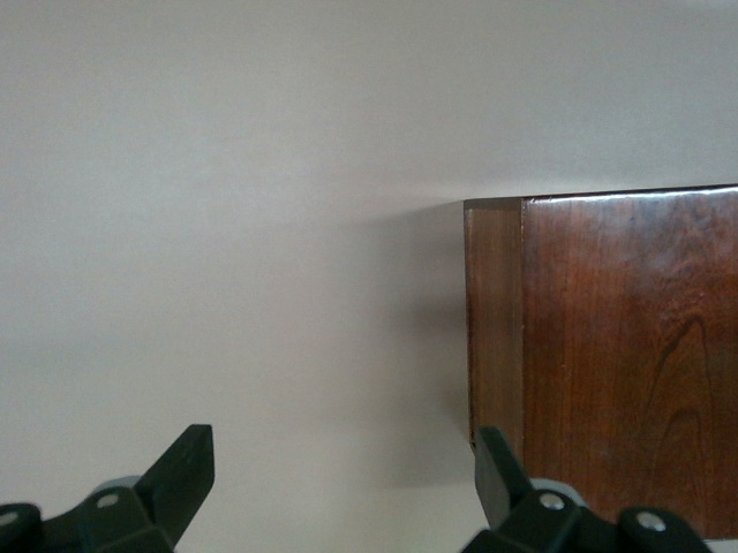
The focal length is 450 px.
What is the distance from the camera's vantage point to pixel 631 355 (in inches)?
15.79

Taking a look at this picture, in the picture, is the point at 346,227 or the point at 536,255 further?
the point at 346,227

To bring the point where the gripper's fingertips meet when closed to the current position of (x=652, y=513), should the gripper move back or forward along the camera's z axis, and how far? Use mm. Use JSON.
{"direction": "back", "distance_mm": 58}

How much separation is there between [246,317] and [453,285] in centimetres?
28.3

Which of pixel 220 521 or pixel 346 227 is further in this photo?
pixel 220 521

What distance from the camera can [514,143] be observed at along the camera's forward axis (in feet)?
1.889

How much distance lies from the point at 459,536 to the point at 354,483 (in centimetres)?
18.1

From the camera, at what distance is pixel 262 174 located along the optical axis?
0.574 m

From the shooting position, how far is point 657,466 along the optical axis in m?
0.420

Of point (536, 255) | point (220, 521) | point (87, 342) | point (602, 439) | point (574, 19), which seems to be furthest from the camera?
point (220, 521)

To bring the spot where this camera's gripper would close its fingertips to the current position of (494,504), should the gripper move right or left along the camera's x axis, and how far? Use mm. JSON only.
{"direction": "right", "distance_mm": 46}

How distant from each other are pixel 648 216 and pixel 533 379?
0.173 m

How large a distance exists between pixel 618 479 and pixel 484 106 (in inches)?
17.58

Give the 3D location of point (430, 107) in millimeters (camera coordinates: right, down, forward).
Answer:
(74, -221, 566)

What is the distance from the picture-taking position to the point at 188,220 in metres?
0.581

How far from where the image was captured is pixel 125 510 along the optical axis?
10.6cm

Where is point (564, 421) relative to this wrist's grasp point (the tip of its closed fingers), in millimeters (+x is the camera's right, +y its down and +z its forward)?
(187, 66, 245)

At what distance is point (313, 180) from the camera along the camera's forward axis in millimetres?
577

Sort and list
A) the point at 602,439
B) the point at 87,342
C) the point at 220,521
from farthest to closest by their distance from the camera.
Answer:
the point at 220,521 > the point at 87,342 > the point at 602,439

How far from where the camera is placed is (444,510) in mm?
657

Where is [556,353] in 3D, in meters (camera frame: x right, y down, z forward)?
(0.164, 0.064, 0.398)

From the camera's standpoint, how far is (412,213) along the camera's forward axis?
0.587m

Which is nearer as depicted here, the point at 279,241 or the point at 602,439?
the point at 602,439

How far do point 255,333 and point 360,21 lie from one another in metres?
0.422

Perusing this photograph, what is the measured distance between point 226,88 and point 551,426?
1.748 ft

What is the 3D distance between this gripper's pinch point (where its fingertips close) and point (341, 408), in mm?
479

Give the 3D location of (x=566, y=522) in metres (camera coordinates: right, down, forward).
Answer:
(0.043, 0.053, 0.098)
